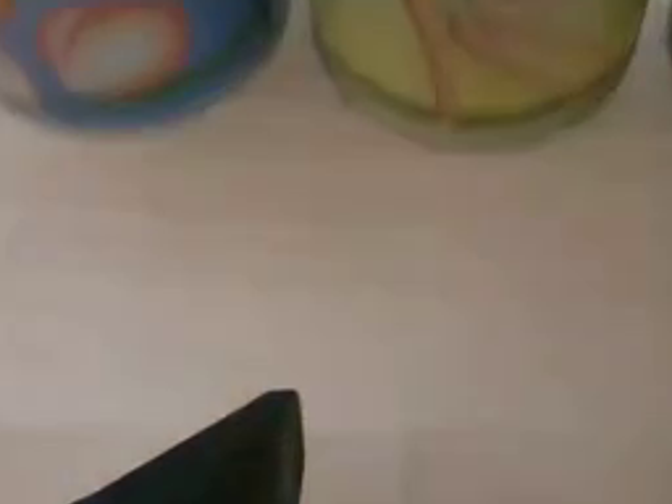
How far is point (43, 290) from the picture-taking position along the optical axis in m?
0.165

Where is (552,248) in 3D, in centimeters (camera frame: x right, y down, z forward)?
(4.0, -0.1, 15.5)

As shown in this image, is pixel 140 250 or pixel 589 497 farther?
pixel 140 250

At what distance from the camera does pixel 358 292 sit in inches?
6.18

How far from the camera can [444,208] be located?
16.1cm

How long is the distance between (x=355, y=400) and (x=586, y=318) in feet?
0.143

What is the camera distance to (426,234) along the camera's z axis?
16.0 centimetres

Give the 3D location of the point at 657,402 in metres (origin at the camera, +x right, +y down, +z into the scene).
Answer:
(0.056, 0.026, 0.141)

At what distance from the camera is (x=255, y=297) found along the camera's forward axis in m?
0.159

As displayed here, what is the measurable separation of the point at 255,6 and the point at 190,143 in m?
0.029

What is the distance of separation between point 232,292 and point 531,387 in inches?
2.24

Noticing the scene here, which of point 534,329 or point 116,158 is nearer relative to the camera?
point 534,329

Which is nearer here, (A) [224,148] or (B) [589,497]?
(B) [589,497]

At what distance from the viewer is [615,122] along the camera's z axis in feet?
0.537

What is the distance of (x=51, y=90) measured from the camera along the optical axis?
164mm

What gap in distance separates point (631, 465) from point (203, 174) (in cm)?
9.6

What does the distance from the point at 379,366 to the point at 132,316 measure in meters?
0.046

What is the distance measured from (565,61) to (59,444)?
10.9cm

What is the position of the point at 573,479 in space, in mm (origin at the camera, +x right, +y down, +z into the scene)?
(40, 38, 139)

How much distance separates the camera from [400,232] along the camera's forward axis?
0.526 ft

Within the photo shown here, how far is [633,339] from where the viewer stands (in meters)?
0.146
